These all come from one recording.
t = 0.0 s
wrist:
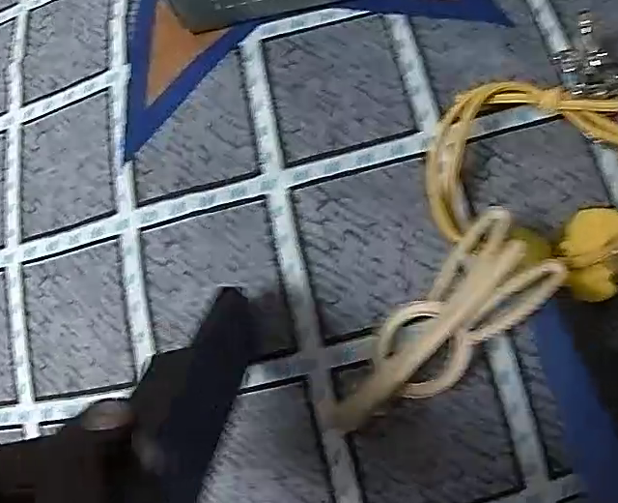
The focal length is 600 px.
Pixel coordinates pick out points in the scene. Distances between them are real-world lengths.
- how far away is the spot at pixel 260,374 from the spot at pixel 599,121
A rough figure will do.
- 9 cm.
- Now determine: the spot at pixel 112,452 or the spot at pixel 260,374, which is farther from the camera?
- The spot at pixel 260,374.
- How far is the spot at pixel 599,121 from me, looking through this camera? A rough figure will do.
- 12 cm.
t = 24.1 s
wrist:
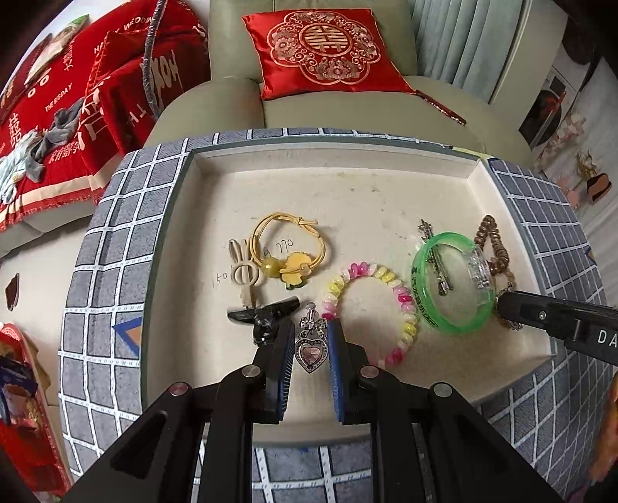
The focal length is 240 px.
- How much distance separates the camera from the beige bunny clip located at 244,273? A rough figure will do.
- 15 cm.
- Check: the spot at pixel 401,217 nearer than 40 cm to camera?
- Yes.
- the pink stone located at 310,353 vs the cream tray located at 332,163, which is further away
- The cream tray.
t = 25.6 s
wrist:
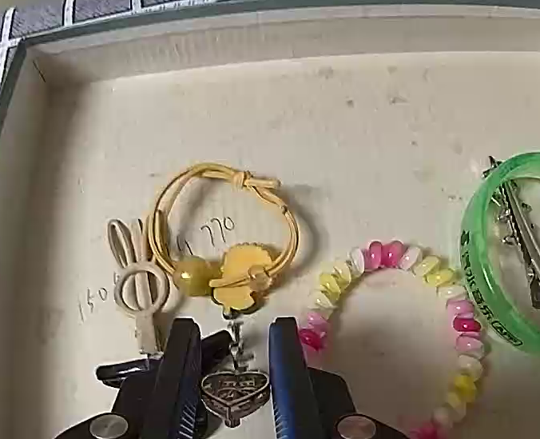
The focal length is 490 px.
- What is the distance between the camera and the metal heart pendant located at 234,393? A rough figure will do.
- 14 cm.
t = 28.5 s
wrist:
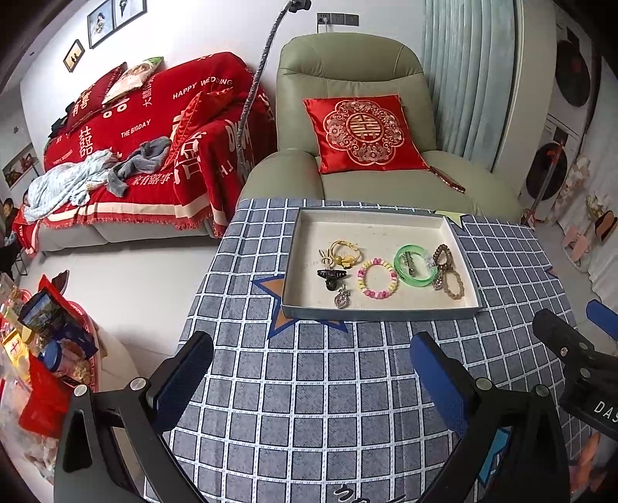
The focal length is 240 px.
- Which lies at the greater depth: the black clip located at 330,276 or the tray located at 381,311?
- The black clip.
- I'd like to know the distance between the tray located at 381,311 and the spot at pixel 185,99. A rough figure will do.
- 150 cm.
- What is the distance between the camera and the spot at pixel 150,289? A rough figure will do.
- 102 cm.
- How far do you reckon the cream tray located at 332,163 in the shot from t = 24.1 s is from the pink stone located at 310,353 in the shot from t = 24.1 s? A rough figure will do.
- 16 cm.
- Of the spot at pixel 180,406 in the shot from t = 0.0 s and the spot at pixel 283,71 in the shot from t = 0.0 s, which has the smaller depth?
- The spot at pixel 180,406 in the shot from t = 0.0 s.
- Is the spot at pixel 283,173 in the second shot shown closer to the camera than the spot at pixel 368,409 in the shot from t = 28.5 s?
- Yes.
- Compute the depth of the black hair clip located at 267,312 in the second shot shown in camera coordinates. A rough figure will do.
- 13 cm.
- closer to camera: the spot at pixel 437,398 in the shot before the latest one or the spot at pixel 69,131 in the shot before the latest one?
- The spot at pixel 437,398 in the shot before the latest one.
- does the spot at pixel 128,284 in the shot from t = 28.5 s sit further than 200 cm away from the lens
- No.
